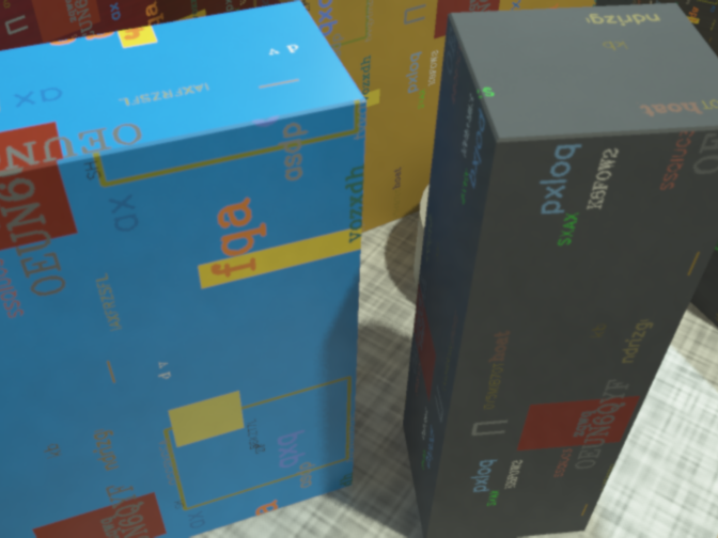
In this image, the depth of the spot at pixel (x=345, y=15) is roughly 408 millimeters.
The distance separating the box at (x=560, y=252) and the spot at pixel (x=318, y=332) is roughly 100 millimeters.
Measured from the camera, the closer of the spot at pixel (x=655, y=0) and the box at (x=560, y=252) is the box at (x=560, y=252).
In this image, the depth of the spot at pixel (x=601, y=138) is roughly 221 millimeters.
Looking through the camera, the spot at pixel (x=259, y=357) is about 308 millimeters away.
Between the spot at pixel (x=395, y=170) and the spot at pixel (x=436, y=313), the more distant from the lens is the spot at pixel (x=395, y=170).
